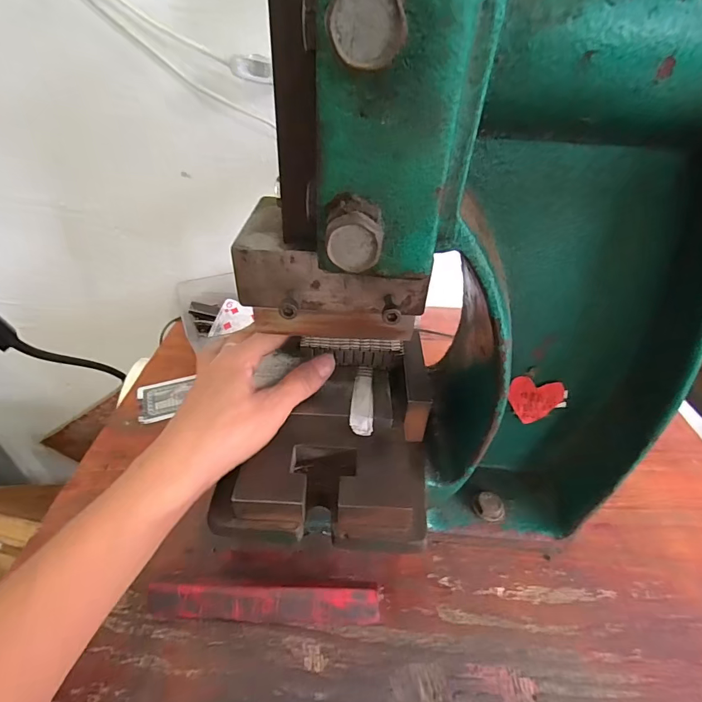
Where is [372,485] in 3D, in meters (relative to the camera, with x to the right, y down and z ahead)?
(0.013, 0.082, 0.243)

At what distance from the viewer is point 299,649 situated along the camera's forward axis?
10.11 inches

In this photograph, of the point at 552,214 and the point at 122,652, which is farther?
the point at 122,652

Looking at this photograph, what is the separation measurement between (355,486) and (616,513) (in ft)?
0.831

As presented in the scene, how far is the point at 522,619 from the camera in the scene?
274 millimetres

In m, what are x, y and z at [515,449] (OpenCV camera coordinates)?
(0.136, 0.081, 0.331)

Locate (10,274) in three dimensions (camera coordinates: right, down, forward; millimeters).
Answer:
(-479, -108, 562)

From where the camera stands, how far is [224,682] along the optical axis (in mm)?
244

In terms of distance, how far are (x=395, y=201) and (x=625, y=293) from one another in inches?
7.40

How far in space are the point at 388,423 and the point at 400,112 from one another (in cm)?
19.1

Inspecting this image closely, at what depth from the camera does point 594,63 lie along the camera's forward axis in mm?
145

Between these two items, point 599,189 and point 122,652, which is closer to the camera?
point 599,189

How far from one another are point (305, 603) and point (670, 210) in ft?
1.021

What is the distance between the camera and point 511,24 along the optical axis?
0.139 m

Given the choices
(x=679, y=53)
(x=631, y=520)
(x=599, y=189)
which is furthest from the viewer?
(x=631, y=520)

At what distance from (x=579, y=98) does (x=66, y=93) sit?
58.2 centimetres

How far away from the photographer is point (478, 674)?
25.0cm

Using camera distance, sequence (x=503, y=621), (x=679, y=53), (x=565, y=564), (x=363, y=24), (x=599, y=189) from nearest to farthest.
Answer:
(x=363, y=24) < (x=679, y=53) < (x=599, y=189) < (x=503, y=621) < (x=565, y=564)

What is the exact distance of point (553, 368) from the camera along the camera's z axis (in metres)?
0.278

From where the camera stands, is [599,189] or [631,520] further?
[631,520]

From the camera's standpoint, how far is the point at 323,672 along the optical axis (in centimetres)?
24.7

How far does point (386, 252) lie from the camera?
141 millimetres

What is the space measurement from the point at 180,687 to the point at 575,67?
1.216 ft
